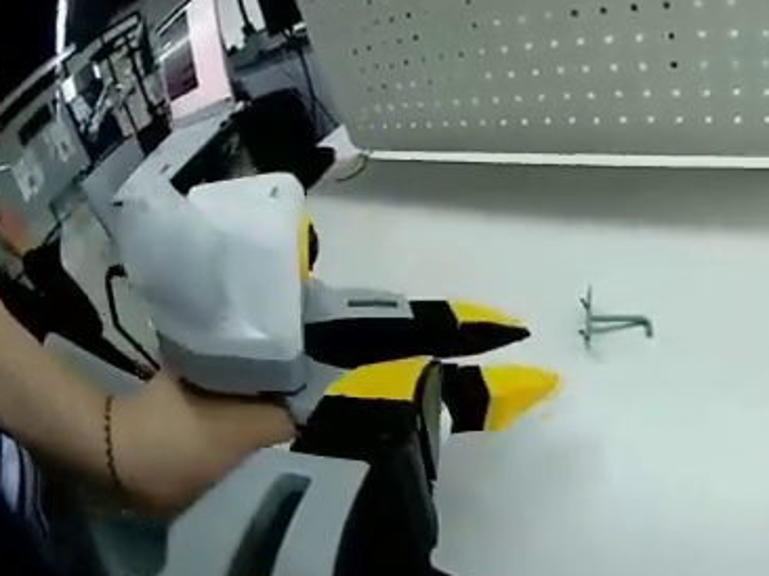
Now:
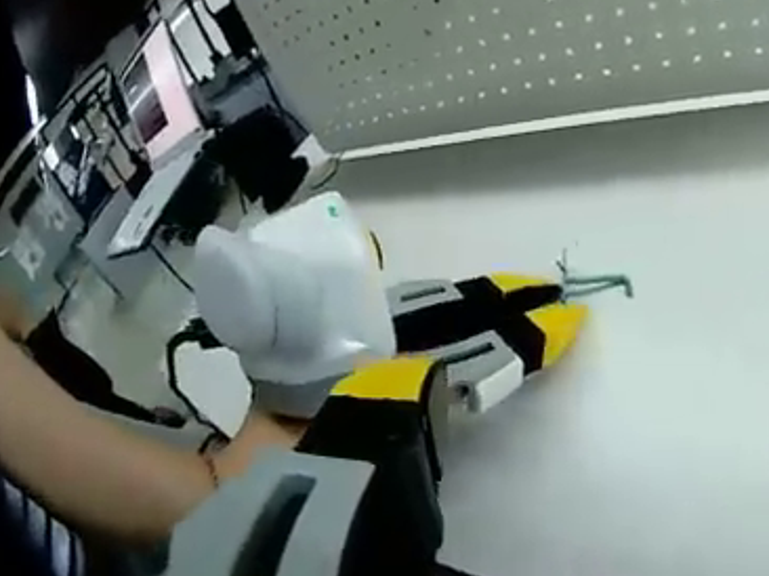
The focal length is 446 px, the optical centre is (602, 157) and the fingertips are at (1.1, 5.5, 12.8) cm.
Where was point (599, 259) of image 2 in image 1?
[623, 298]
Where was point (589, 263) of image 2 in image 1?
[612, 302]
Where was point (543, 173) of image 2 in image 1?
[570, 207]
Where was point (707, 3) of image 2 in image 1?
[755, 68]
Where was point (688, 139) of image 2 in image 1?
[717, 194]
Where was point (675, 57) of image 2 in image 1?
[717, 115]
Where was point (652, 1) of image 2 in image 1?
[704, 59]
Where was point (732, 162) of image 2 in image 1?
[756, 222]
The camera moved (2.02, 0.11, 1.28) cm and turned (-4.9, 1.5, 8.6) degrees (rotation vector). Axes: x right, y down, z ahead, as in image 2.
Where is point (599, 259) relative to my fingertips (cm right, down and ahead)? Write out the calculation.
In image 1: (623, 298)
Lens distortion: small
Without the rotation = (623, 298) rotated by (4.9, -1.5, -8.6) degrees = (629, 253)
Disparity in x = 629 - 599 = 30 px
Pixels from centre = 629 - 602 = 27 px
Depth = (focal length * move right - pixels from centre * move ahead) / disparity = (446 * 2.02 - 27 * 1.28) / 30 = (900.92 - 34.56) / 30 = 866.36 / 30 = 28.9 cm
Right of the camera = (x - centre x) * depth / focal length = (599 - 602) * 28.9 / 446 = -0.2 cm
Down from the camera = (y - centre y) * depth / focal length = (259 - 157) * 28.9 / 446 = 6.6 cm
From the fingertips = (right, down, depth) - fingertips = (-0.2, 6.6, 28.9) - (1.1, 5.5, 12.8) = (-1.3, 1.1, 16.1) cm
Between the fingers? no
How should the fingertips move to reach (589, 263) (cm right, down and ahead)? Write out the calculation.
In image 1: (612, 302)
Lens distortion: too large to triangulate
Depth ≈ 28.8 cm
Right of the camera ≈ -0.9 cm
Down from the camera ≈ 7.0 cm
From the fingertips = (right, down, depth) - fingertips = (-0.9, 7.0, 28.8) - (1.1, 5.5, 12.8) = (-2.0, 1.5, 16.0) cm
Between the fingers? no
